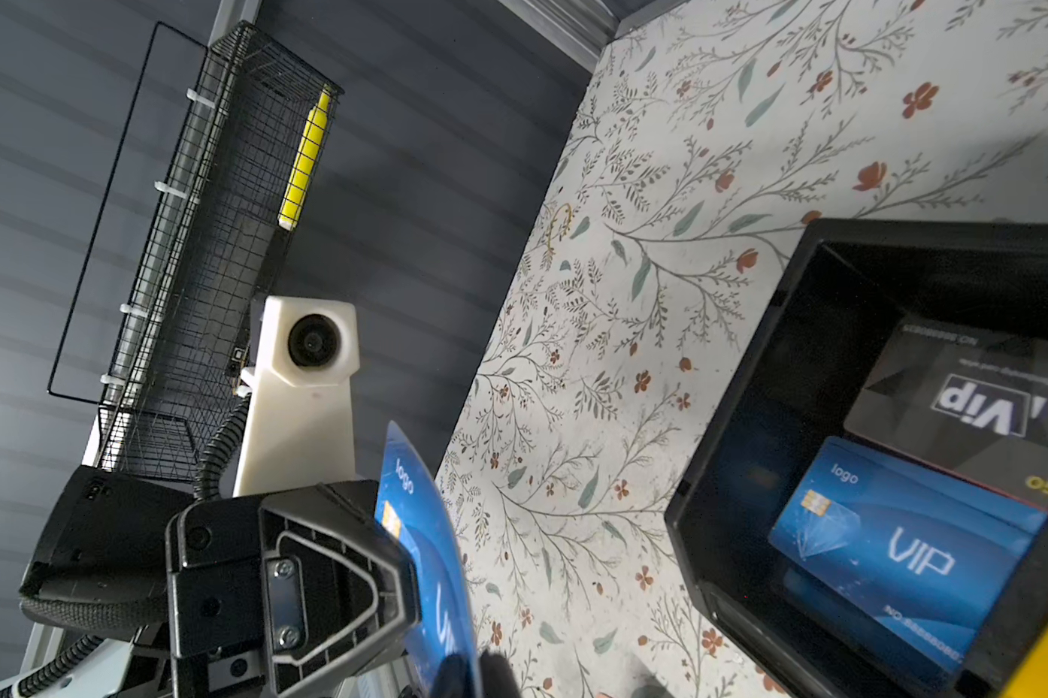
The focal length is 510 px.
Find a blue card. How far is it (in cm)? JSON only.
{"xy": [915, 542], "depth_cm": 20.3}
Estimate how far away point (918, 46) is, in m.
0.278
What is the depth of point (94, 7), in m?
0.475
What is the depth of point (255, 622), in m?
0.181
